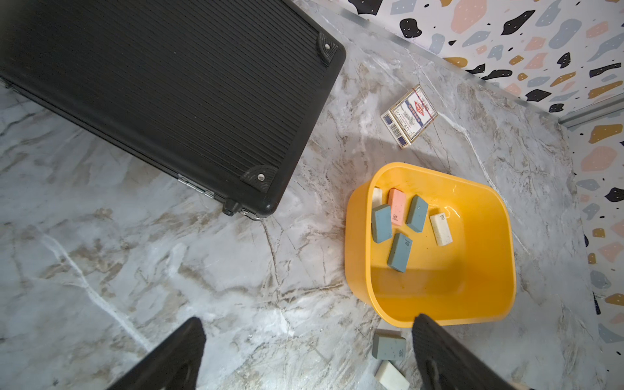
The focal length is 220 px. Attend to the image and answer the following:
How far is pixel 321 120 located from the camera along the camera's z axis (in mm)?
294

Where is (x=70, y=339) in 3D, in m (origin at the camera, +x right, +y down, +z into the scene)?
(-0.194, 0.104, 0.178)

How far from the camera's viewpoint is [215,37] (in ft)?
0.64

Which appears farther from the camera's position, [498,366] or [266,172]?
[498,366]

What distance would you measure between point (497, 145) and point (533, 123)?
0.545 feet

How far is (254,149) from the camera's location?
0.19 meters

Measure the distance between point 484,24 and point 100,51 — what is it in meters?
0.54

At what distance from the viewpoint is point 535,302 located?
16.27 inches

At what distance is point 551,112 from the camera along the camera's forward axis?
576 mm

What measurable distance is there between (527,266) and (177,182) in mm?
603

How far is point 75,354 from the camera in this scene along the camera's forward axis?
17.8 centimetres

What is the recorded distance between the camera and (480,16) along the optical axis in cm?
37.0

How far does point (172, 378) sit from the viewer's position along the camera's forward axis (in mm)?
74

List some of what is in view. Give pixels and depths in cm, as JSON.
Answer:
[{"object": "black case", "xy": [168, 85], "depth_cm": 17.7}]

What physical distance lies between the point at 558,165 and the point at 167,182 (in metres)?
0.80

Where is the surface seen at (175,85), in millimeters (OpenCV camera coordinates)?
(-108, -89, 178)

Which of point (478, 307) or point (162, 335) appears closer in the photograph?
point (162, 335)
